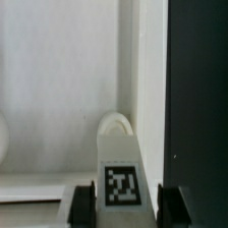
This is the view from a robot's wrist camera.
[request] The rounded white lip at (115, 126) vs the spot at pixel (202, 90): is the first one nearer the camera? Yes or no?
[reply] yes
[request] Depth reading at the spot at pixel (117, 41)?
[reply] 16.7 cm
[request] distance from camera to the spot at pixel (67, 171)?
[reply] 16.1 cm
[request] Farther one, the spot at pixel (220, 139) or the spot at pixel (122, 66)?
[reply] the spot at pixel (220, 139)
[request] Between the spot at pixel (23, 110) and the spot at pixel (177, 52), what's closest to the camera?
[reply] the spot at pixel (23, 110)
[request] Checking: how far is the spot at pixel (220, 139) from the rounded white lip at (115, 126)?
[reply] 13.3 cm
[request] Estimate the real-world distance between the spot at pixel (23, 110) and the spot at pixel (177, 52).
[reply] 16.3 cm
